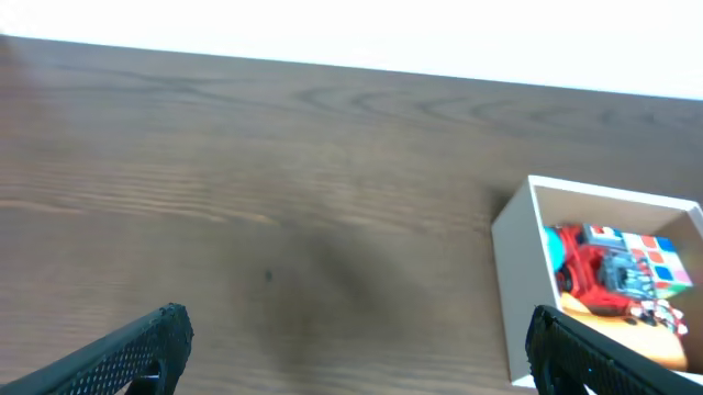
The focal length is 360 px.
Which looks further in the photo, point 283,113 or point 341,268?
point 283,113

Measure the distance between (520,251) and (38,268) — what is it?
49.5 cm

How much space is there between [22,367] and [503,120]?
670 millimetres

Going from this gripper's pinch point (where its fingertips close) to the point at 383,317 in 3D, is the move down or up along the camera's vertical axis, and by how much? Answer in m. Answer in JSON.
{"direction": "down", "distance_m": 0.091}

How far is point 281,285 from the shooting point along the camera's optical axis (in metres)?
0.381

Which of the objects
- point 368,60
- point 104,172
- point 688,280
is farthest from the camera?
point 368,60

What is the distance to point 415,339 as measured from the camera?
1.183 feet

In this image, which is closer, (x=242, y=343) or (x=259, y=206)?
(x=242, y=343)

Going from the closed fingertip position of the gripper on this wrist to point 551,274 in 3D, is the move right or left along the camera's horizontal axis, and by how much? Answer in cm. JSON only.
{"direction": "right", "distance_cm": 17.0}

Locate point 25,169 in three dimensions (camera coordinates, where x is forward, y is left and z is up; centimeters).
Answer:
(43.6, 40.7, 3.6)

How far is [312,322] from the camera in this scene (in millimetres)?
361

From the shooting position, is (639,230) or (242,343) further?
(639,230)

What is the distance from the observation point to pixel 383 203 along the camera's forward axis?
46.2 cm

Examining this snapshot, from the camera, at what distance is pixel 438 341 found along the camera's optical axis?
1.186ft

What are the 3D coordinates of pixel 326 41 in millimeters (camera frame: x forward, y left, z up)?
(606, 47, 268)

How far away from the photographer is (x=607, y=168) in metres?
0.549

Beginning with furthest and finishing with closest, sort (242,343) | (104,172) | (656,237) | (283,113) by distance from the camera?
(283,113) > (104,172) > (656,237) > (242,343)

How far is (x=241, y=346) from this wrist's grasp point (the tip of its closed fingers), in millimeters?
288

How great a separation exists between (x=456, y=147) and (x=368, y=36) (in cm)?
24.1

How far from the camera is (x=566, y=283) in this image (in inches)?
14.90

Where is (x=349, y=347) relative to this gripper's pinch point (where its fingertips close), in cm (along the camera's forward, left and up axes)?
(25.4, 0.4, -11.3)

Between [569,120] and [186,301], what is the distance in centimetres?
64.5

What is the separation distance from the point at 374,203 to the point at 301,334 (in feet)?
0.606

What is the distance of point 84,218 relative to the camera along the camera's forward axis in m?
0.404

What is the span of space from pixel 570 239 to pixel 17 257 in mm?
595

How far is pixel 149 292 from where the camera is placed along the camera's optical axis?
36.1 cm

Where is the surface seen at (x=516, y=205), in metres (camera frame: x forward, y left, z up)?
(0.392, -0.179, -0.008)
